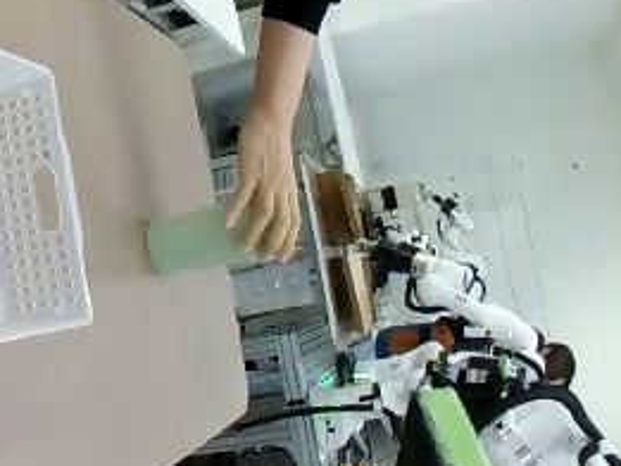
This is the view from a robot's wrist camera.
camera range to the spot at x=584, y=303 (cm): 477
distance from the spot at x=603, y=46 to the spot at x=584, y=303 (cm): 143
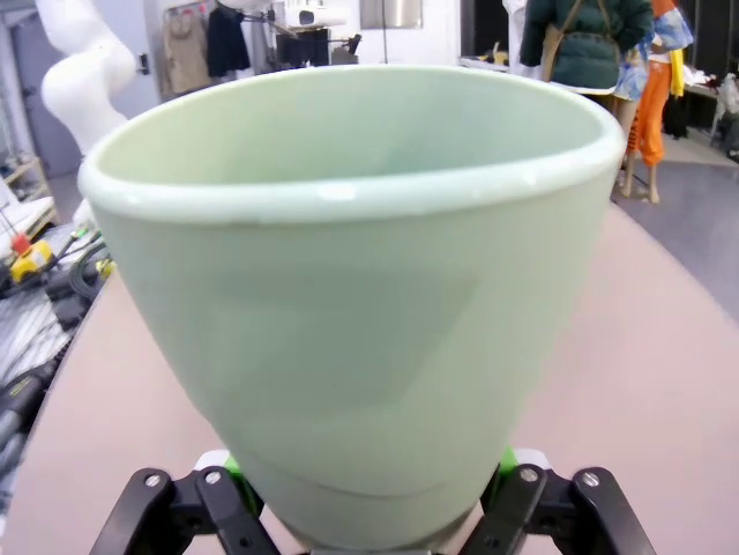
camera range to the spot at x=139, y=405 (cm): 26
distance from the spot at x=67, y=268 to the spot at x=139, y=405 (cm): 55
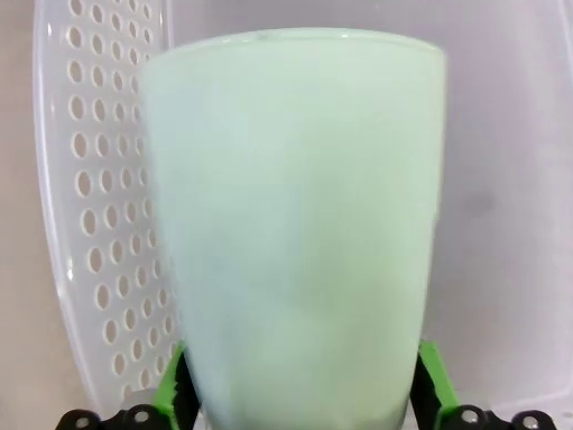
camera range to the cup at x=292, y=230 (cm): 8
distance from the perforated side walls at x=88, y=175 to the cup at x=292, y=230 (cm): 8
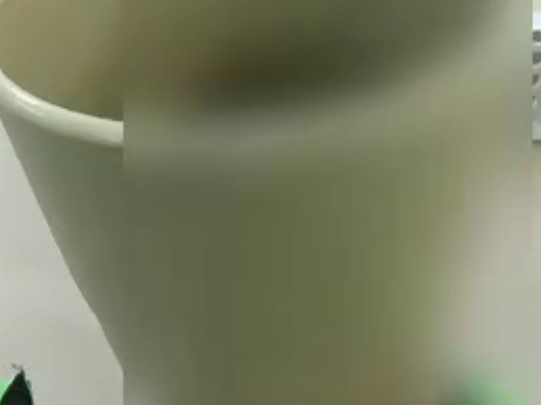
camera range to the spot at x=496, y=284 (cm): 26
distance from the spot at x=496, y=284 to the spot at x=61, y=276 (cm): 16
